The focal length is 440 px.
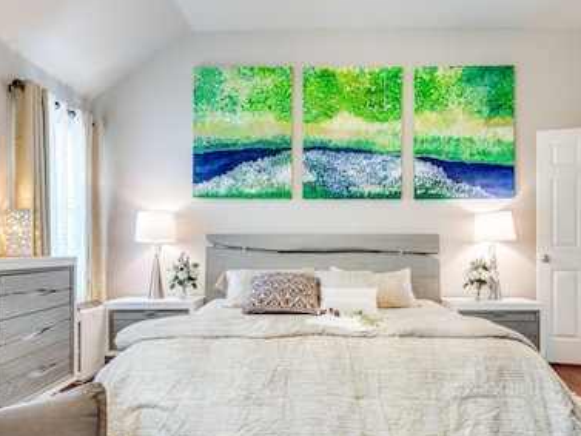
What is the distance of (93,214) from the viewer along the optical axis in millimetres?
4046

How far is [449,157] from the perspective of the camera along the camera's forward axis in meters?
4.04

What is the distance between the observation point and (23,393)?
2.60 metres

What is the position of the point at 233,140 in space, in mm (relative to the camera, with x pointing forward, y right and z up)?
(4175, -522, 710)

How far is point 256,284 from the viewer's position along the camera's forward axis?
10.9ft

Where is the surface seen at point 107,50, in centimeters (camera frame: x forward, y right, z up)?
(381, -151, 138)

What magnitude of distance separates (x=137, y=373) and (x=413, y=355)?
1274 millimetres

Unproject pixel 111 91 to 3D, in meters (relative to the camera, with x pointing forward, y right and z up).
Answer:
(4.29, -1.67, 1.17)

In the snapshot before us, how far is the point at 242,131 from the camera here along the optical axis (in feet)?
13.7

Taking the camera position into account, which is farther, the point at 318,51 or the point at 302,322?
the point at 318,51

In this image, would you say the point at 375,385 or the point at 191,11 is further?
the point at 191,11

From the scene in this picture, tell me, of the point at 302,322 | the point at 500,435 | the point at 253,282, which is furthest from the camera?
the point at 253,282

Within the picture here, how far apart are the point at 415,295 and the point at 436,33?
2450 millimetres

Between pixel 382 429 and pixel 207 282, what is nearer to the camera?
pixel 382 429

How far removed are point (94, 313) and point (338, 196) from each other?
229 cm

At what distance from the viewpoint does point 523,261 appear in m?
3.96

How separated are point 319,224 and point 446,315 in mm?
1656

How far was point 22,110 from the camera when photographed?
322 centimetres

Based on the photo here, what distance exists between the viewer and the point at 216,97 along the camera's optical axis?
420cm

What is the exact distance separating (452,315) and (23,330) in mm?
2585

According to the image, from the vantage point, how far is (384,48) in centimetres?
415

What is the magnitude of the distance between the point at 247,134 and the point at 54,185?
1.66 m

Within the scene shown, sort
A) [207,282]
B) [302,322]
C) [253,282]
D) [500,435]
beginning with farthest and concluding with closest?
[207,282] > [253,282] > [302,322] > [500,435]
